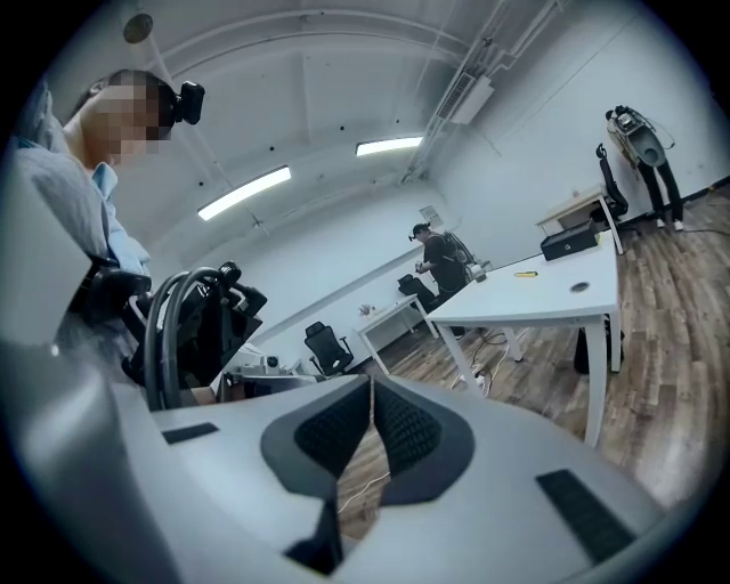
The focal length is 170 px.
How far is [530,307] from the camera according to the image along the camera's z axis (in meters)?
0.416

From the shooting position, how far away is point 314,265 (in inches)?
121.45

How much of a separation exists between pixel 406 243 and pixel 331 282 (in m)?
1.745

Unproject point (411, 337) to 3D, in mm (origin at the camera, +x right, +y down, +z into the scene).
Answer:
(754, 878, 3133)

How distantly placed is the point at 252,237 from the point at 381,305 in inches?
108.48

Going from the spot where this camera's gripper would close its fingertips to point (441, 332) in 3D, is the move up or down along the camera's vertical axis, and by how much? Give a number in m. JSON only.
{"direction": "down", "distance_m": 0.203}

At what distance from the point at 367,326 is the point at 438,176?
3.921 meters

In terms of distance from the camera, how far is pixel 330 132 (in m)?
1.966

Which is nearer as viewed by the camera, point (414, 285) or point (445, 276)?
point (445, 276)

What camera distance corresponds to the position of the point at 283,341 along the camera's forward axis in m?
2.855

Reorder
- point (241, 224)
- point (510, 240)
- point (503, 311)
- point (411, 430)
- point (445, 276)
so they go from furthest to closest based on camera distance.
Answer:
1. point (510, 240)
2. point (241, 224)
3. point (445, 276)
4. point (503, 311)
5. point (411, 430)

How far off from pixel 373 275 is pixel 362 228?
0.985 meters

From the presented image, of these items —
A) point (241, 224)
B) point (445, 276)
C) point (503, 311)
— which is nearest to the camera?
point (503, 311)

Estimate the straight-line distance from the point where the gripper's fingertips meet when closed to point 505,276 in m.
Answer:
1.032

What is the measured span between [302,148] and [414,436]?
119.60 inches

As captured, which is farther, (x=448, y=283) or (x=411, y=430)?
(x=448, y=283)

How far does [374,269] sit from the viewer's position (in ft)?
10.838

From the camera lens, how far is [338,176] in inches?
113.30

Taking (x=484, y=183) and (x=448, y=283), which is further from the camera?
(x=484, y=183)

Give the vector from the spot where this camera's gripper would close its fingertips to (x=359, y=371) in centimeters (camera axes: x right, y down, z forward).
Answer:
(-19.0, 136.9, 275.1)

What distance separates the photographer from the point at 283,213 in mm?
2677

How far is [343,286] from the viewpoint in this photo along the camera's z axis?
3161mm

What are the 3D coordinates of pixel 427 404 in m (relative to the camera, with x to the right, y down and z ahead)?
(0.029, 0.059, 0.077)

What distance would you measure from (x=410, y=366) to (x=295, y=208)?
3.185m

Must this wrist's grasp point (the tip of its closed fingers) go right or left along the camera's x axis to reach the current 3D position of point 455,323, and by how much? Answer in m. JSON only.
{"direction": "right", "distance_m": 0.425}

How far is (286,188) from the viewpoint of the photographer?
248.5cm

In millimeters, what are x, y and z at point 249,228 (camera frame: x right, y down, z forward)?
(-2100, -1066, 2515)
